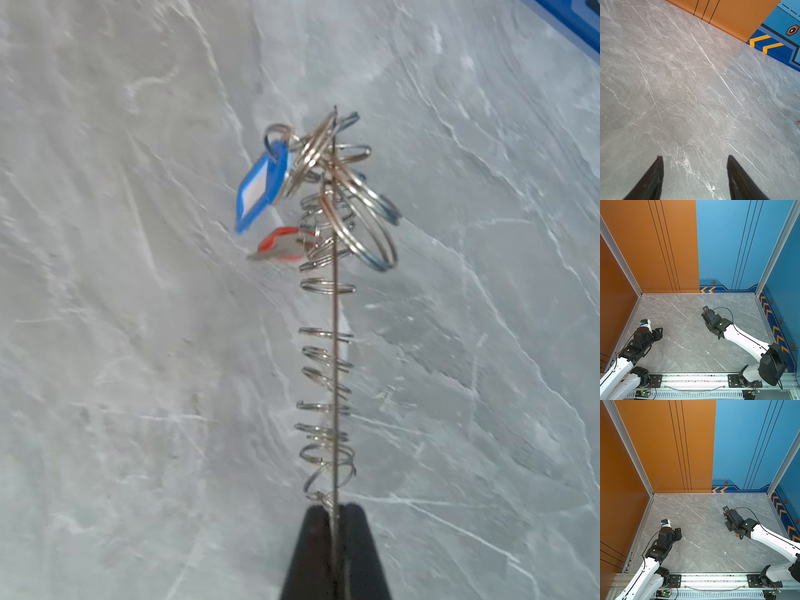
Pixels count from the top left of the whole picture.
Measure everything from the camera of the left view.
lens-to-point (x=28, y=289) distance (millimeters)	244
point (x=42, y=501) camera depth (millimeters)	235
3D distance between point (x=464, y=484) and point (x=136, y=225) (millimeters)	243
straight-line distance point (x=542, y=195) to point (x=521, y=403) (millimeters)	156
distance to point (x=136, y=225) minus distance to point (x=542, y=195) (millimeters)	-106
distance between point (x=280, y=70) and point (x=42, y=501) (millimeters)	258
